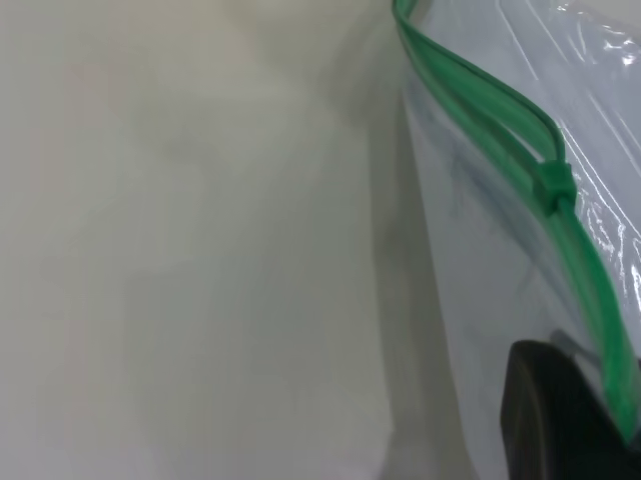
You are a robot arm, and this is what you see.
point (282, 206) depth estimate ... 31 centimetres
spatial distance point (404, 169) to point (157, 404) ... 17 centimetres
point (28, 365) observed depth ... 28 centimetres
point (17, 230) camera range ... 31 centimetres
